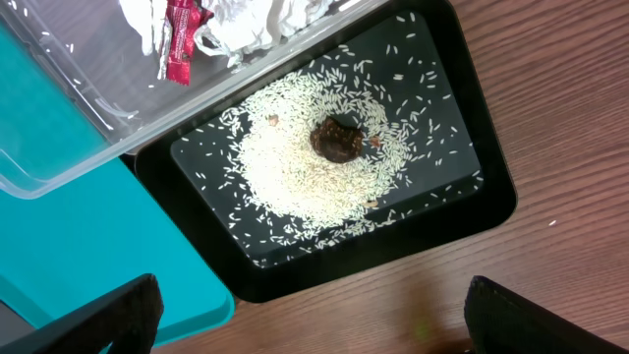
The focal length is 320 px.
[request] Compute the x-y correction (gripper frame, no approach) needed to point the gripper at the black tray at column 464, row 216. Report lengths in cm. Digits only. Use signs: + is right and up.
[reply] (13.2, -7.7)
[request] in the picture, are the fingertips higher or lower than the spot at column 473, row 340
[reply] higher
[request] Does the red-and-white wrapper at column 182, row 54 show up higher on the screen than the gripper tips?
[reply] yes
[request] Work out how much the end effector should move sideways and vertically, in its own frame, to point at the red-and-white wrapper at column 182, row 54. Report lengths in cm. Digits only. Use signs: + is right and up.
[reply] (-9.1, 5.6)
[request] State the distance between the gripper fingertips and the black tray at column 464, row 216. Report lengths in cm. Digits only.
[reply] 22.6
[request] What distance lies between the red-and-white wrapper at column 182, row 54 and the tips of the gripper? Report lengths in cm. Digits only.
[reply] 19.5
